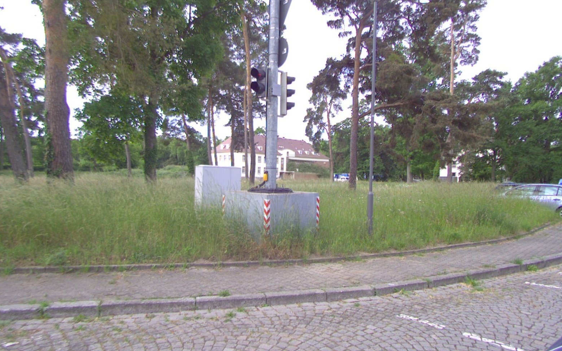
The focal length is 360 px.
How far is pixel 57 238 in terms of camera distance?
5.63 m

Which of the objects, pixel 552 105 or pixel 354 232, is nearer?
pixel 354 232

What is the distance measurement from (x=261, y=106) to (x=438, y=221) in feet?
171

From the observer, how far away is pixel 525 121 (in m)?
69.7

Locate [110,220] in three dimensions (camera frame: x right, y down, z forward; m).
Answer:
(-2.94, 0.75, 6.03)

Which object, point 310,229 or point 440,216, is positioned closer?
point 310,229

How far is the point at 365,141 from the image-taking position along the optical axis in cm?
2214

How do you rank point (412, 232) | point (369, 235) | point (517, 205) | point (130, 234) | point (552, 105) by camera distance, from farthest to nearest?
point (552, 105), point (517, 205), point (412, 232), point (369, 235), point (130, 234)

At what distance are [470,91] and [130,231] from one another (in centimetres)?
6428

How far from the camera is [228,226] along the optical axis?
6321 millimetres

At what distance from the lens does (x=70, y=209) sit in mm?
6195

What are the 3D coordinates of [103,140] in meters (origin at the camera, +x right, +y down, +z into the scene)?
(-9.22, -1.76, 18.25)

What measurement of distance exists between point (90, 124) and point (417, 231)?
14874mm

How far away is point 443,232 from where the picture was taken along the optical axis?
830 cm

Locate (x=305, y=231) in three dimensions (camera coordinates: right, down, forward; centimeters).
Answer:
(43, 98, 653)

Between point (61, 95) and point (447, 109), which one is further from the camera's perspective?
point (447, 109)

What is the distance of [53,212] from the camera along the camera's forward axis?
573 cm

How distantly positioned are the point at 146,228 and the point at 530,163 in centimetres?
8746

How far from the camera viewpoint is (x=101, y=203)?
276 inches

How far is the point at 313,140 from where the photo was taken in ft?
238

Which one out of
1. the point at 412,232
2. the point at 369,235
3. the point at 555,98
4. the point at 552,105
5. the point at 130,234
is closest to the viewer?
the point at 130,234

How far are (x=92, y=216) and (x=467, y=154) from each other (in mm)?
65255

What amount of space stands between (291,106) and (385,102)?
14.4 m
